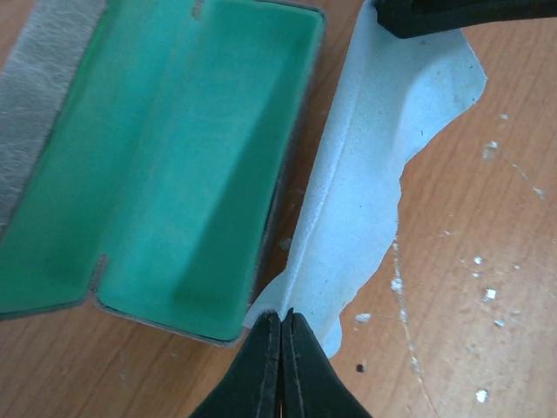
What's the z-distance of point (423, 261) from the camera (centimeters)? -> About 15.2 cm.
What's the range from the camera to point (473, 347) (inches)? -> About 5.6 in.
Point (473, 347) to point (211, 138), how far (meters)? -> About 0.151 m.
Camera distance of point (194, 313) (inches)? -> About 5.7 in.
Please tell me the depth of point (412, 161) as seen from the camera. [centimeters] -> About 16.3 cm.
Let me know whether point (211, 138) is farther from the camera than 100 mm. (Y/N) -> Y.
